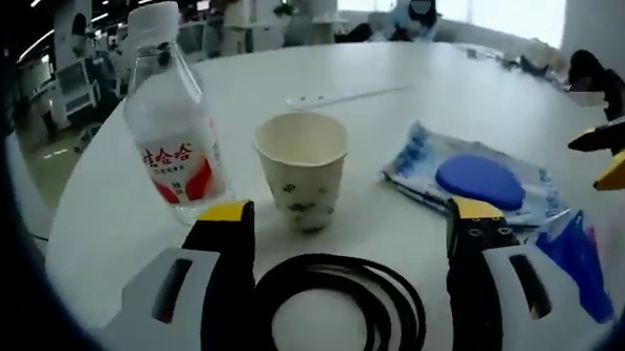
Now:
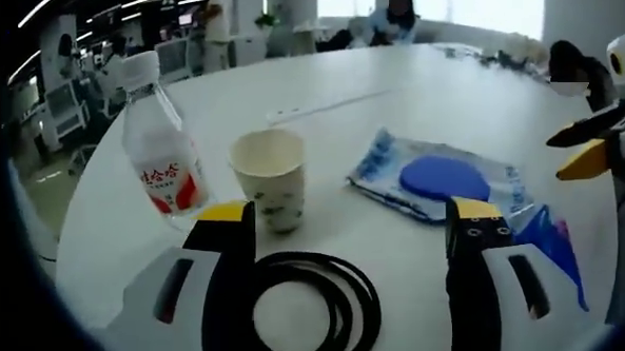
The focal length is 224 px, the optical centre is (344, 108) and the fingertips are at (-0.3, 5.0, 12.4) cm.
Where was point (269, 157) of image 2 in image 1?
[300, 144]
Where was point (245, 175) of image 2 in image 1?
[276, 164]
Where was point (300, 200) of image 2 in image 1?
[334, 196]
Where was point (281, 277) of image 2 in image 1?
[309, 283]
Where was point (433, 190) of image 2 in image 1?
[470, 189]
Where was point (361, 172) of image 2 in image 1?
[397, 167]
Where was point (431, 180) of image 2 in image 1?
[467, 180]
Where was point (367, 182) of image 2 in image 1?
[403, 178]
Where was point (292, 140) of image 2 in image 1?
[331, 126]
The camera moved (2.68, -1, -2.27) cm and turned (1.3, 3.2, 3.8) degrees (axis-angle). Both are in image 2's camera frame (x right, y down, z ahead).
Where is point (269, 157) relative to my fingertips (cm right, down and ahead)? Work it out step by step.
Same point in image 1: (300, 144)
Lens distortion: too large to triangulate
Estimated depth ≈ 19.9 cm
Right of the camera ≈ -7.0 cm
Down from the camera ≈ 4.7 cm
From the fingertips = (right, down, depth) − fingertips = (-7.0, 4.7, 19.9) − (-0.3, 5.0, 12.4) = (-6.7, -0.3, 7.5) cm
If I closed now, would that point be between the fingertips? no
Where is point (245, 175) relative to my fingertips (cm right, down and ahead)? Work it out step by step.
Same point in image 1: (276, 164)
Lens distortion: too large to triangulate
Estimated depth ≈ 14.8 cm
Right of the camera ≈ -7.3 cm
Down from the camera ≈ 5.0 cm
From the fingertips = (right, down, depth) − fingertips = (-7.3, 5.0, 14.8) − (-0.3, 5.0, 12.4) = (-7.0, 0.0, 2.4) cm
If I closed now, would that point be between the fingertips? no
